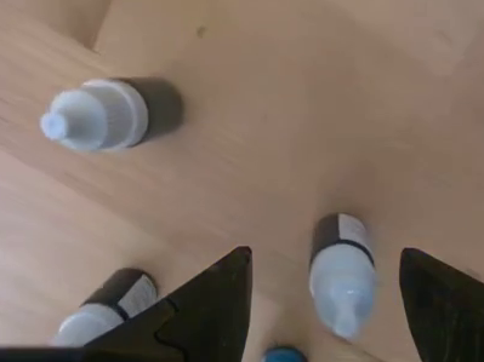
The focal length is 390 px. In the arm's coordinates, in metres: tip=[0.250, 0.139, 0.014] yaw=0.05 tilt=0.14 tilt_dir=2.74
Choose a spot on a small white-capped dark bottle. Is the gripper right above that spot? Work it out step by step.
Small white-capped dark bottle: pixel (341, 273)
Spot straight below the gripper: (333, 263)
Error right in the picture ≈ 0.003 m
Error up in the picture ≈ 0.000 m
Picture right, in the arm's axes = (cos(yaw), sin(yaw)) = (cos(0.05), sin(0.05)) = (0.999, 0.050)
Picture up, in the arm's axes = (-sin(yaw), cos(yaw)) = (-0.050, 0.999)
Move = error right × picture right + error up × picture up = 0.003 × (0.999, 0.050) + 0.000 × (-0.050, 0.999) = (0.003, 0.000) m
Goal = tip + move = (0.250, 0.139) + (0.003, 0.000) = (0.253, 0.139) m
Length of the move = √(0.003² + 0.000²) = 0.003 m
Lined up (within 0.02 m)? 0.003 < 0.02, so yes
